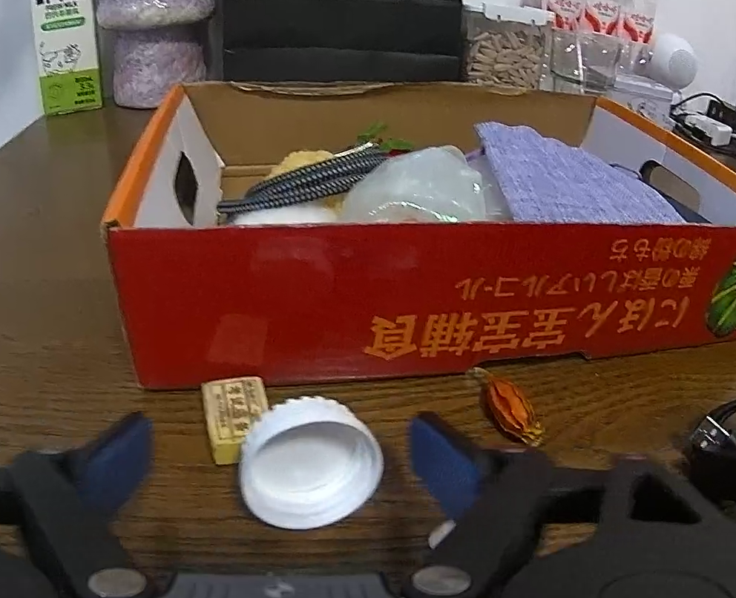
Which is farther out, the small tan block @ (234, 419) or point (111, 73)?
Point (111, 73).
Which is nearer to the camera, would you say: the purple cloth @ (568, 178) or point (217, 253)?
Point (217, 253).
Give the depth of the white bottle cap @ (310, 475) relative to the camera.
~16.4 centimetres.
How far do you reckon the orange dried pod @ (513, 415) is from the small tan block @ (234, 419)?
~9.8 centimetres.
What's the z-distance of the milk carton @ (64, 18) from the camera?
~48.4 centimetres.
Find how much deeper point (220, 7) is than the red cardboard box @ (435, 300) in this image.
~34.9 centimetres.
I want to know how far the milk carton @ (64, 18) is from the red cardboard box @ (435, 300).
~54.8 centimetres.
